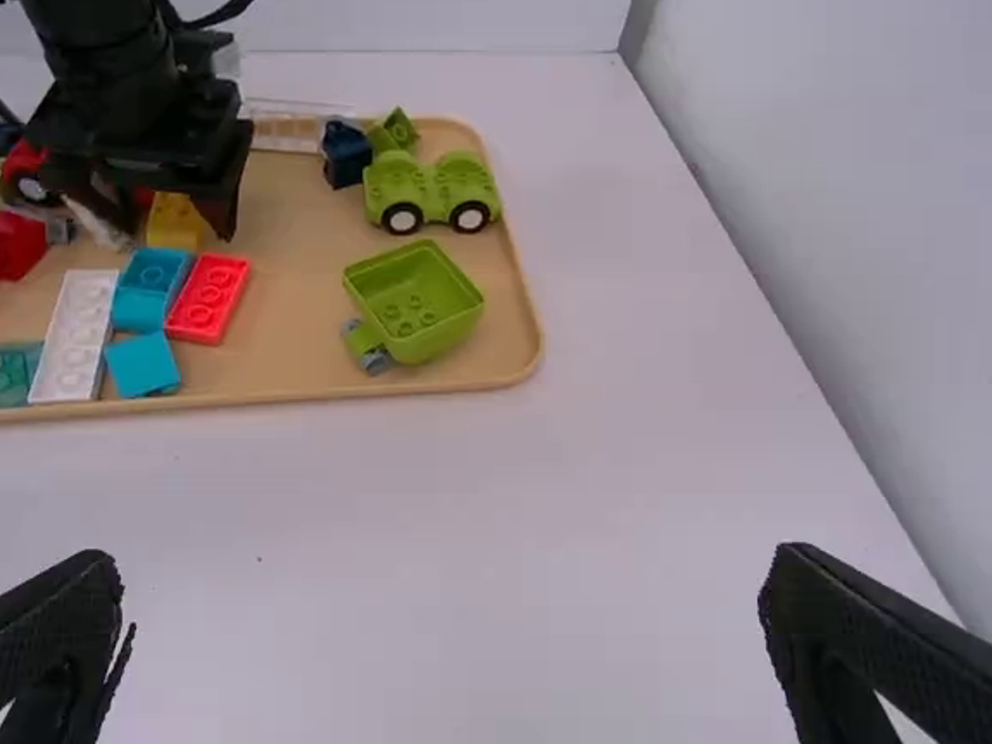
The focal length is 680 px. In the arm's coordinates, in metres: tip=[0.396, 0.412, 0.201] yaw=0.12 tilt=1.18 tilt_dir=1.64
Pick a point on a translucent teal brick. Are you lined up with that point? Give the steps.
Translucent teal brick: pixel (2, 375)
Going straight down, the gripper lands: below the picture
Offset right in the picture ≈ -0.222 m
Offset up in the picture ≈ 0.191 m
Picture right, in the arm's axes = (cos(yaw), sin(yaw)) = (cos(0.12), sin(0.12)) = (0.993, 0.120)
Picture up, in the arm's axes = (-sin(yaw), cos(yaw)) = (-0.120, 0.993)
Move = offset right × picture right + offset up × picture up = -0.222 × (0.993, 0.120) + 0.191 × (-0.120, 0.993) = (-0.243, 0.163) m
Target = tip + move = (0.396, 0.412) + (-0.243, 0.163) = (0.153, 0.575) m
Length of the move = √((-0.243)² + 0.163²) = 0.293 m
Lined up (within 0.02 m)? 0.293 ≥ 0.02, so no
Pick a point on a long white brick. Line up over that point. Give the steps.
Long white brick: pixel (75, 335)
Going straight down, the gripper lands: below the picture
Offset right in the picture ≈ -0.193 m
Offset up in the picture ≈ 0.221 m
Picture right, in the arm's axes = (cos(yaw), sin(yaw)) = (cos(0.12), sin(0.12)) = (0.993, 0.120)
Picture up, in the arm's axes = (-sin(yaw), cos(yaw)) = (-0.120, 0.993)
Move = offset right × picture right + offset up × picture up = -0.193 × (0.993, 0.120) + 0.221 × (-0.120, 0.993) = (-0.218, 0.196) m
Target = tip + move = (0.396, 0.412) + (-0.218, 0.196) = (0.178, 0.608) m
Length of the move = √((-0.218)² + 0.196²) = 0.293 m
Lined up to begin with (within 0.02 m)? 0.293 ≥ 0.02, so no
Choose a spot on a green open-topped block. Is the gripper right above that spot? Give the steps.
Green open-topped block: pixel (414, 301)
Going straight down, the gripper lands: below the picture
Offset right in the picture ≈ 0.002 m
Offset up in the picture ≈ 0.253 m
Picture right, in the arm's axes = (cos(yaw), sin(yaw)) = (cos(0.12), sin(0.12)) = (0.993, 0.120)
Picture up, in the arm's axes = (-sin(yaw), cos(yaw)) = (-0.120, 0.993)
Move = offset right × picture right + offset up × picture up = 0.002 × (0.993, 0.120) + 0.253 × (-0.120, 0.993) = (-0.028, 0.251) m
Target = tip + move = (0.396, 0.412) + (-0.028, 0.251) = (0.368, 0.663) m
Length of the move = √((-0.028)² + 0.251²) = 0.253 m
Lined up (within 0.02 m)? 0.253 ≥ 0.02, so no
